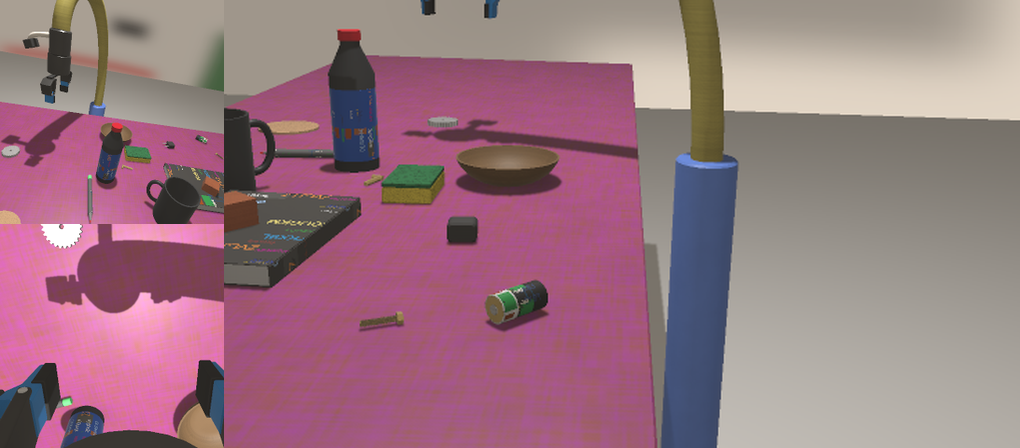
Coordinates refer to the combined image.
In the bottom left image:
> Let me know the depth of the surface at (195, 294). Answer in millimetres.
315 mm.
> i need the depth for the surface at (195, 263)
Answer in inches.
12 in.
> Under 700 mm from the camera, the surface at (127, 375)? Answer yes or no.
Yes.
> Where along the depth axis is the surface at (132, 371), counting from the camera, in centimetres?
37 cm.
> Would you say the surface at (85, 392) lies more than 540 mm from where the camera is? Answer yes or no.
No.
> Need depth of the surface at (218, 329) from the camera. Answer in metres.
0.33 m.
